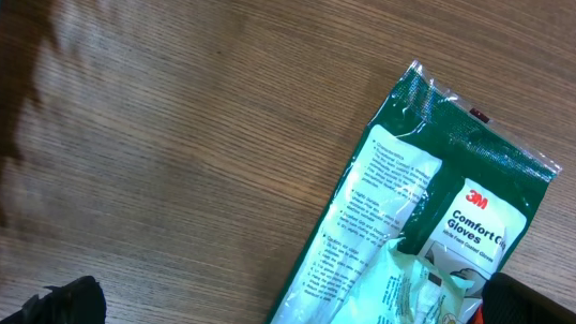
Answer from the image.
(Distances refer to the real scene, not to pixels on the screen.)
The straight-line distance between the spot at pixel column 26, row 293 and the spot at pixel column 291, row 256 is 6.5 in.
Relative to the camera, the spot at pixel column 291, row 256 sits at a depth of 9.1 in.
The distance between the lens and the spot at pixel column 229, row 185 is 8.9 in.
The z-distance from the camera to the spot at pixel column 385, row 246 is 8.3 in.
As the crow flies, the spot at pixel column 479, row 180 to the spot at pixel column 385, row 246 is 3.2 in.
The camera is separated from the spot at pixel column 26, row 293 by 8.5 in.
